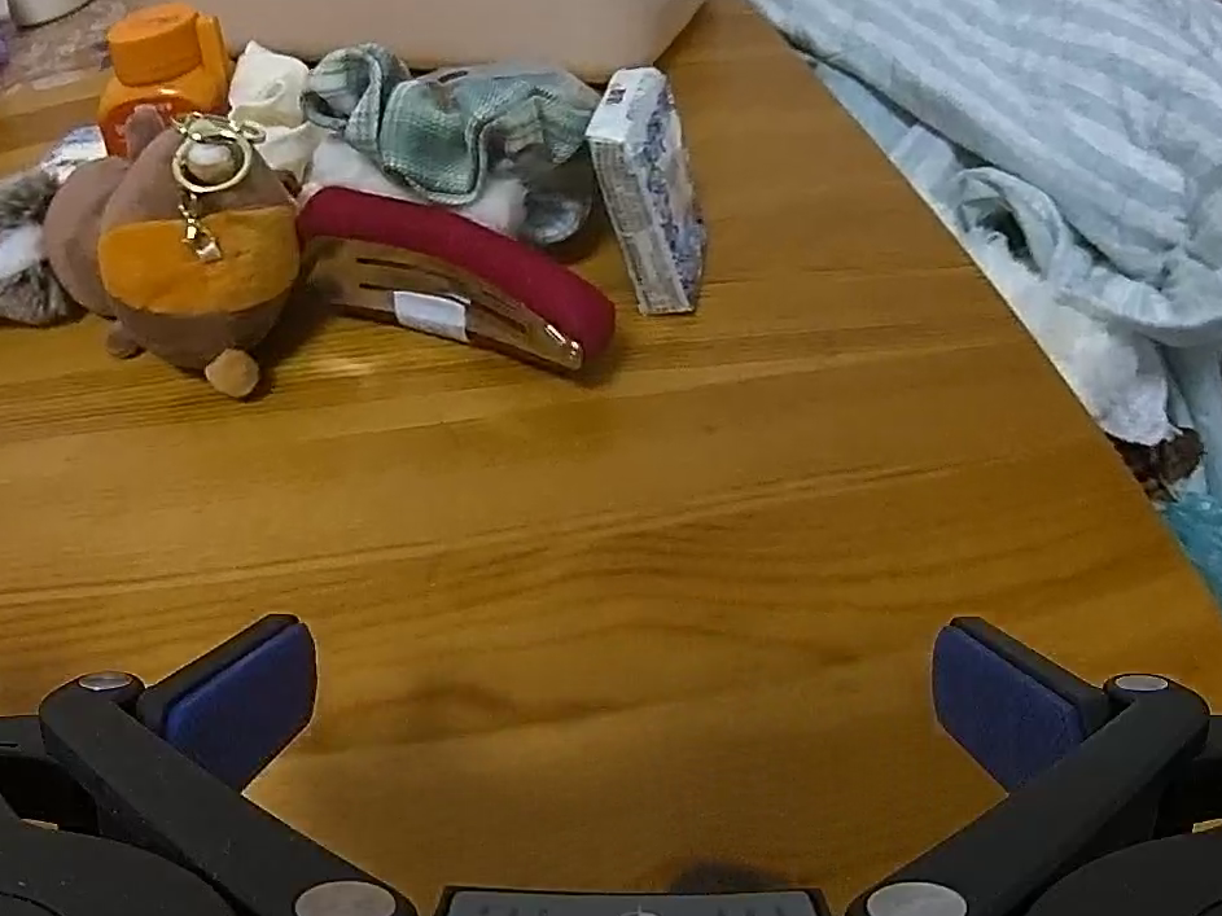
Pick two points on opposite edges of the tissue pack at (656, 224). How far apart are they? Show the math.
Actual span ≈ 7.6 cm
Edges: (618, 72), (679, 313)
Apparent span = √((679 − 618)² + (313 − 72)²) = 249 px
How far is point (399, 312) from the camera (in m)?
0.283
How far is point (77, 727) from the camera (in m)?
0.076
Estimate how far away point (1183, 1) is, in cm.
50.2
